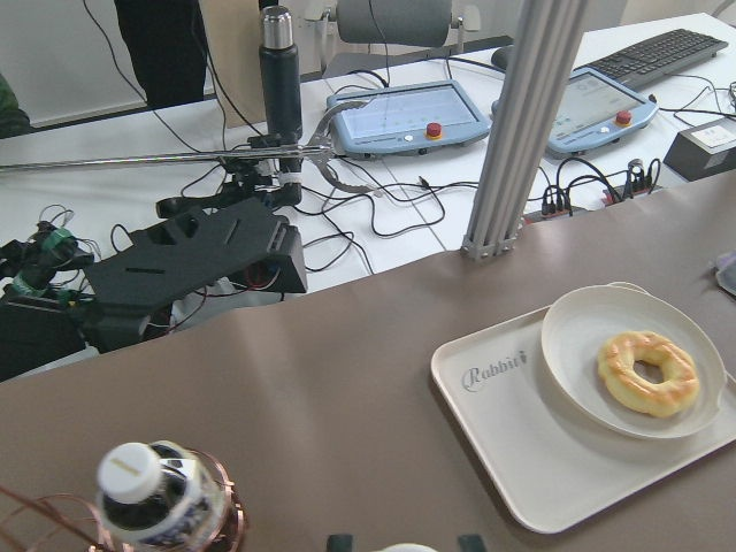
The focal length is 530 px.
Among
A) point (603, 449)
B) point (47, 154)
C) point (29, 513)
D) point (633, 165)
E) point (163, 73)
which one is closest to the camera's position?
point (29, 513)

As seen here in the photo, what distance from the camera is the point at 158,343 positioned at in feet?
2.01

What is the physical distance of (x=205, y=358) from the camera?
602mm

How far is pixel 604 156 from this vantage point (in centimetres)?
105.3

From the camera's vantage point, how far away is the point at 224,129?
109.0 centimetres

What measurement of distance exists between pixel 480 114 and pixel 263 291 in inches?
23.61

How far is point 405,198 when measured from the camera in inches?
37.96

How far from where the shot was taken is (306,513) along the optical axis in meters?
0.50

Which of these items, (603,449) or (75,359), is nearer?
(603,449)

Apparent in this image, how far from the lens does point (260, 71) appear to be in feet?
3.21

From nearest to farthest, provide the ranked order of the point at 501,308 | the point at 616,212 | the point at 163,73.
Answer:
the point at 501,308 < the point at 616,212 < the point at 163,73

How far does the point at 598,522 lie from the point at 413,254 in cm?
47.9

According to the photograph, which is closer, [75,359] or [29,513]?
[29,513]

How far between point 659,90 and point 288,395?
45.73 inches

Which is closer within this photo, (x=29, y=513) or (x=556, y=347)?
(x=29, y=513)

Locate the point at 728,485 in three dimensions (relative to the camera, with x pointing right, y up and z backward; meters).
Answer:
(0.355, -0.204, -0.524)

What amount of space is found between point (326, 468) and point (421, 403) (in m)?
0.12

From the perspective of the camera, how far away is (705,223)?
0.78 meters

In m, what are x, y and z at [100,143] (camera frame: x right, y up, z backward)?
(-0.526, 0.267, -1.048)

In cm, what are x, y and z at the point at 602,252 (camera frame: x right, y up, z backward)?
(32.1, 3.7, -73.6)

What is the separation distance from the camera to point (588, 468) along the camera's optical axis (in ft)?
1.74

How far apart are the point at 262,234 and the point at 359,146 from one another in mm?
380

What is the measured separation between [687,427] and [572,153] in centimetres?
63.9
